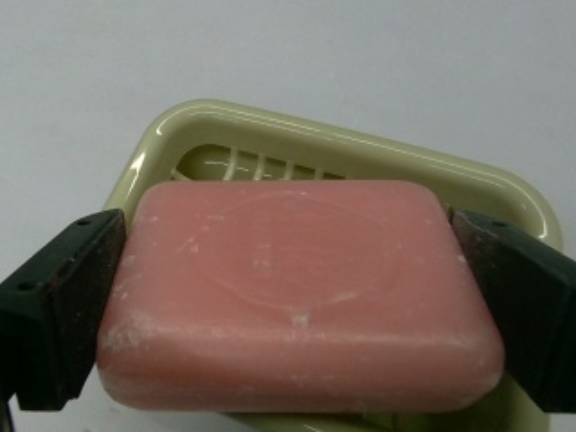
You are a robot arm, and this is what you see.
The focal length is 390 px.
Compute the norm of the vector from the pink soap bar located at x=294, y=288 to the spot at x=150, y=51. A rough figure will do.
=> Approximately 15 cm
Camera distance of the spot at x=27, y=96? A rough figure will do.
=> Approximately 17 cm
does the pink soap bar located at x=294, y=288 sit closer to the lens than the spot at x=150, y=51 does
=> Yep
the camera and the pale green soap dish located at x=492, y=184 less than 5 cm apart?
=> Nope
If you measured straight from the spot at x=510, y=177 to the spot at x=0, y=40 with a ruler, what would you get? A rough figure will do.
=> Approximately 23 cm
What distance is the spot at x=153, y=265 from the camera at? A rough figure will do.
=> Approximately 7 cm
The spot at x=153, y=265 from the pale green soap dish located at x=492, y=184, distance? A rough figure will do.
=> Approximately 9 cm
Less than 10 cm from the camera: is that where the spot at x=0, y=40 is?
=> Nope
